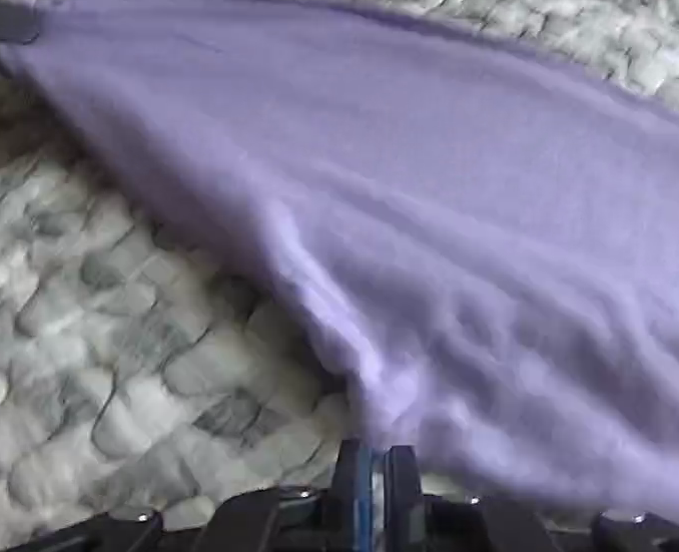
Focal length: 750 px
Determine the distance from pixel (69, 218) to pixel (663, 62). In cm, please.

It comes to 25.9 cm.

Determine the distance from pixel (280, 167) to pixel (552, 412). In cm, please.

It comes to 11.9 cm.

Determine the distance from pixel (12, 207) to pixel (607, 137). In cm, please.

It comes to 21.6 cm.

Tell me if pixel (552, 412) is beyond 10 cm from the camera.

Yes.

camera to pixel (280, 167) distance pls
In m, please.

The depth is 0.244 m.

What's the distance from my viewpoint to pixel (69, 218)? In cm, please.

About 23.9 cm from the camera.

